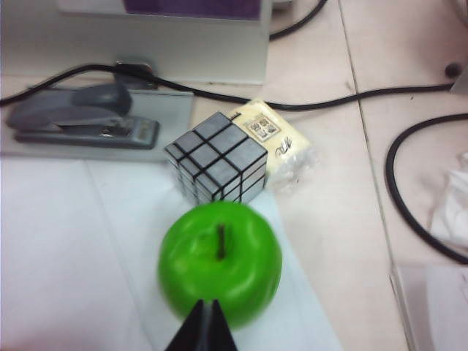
After turning the image a quarter turn clockwise, would the grey stapler at pixel <84, 118> sit below or above the small packet at pixel <281, 146>? above
Suppose the robot spins its wrist half a turn around the camera's viewing axis. Would the small packet at pixel <281, 146> then appear right or left of the grey stapler at pixel <84, 118>? left
